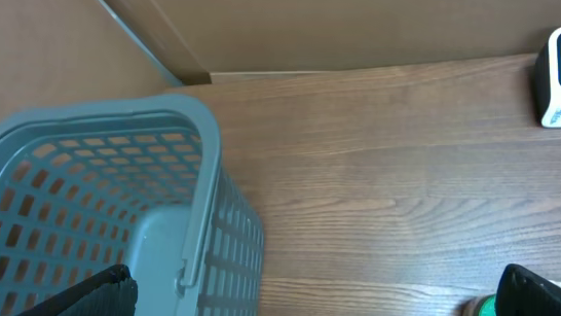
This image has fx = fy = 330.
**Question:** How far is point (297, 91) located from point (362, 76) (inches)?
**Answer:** 4.9 inches

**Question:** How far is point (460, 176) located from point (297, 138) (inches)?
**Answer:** 10.7 inches

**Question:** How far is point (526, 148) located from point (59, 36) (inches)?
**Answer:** 29.4 inches

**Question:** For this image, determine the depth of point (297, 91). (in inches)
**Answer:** 25.3 inches

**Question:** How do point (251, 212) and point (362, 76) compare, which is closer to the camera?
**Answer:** point (251, 212)

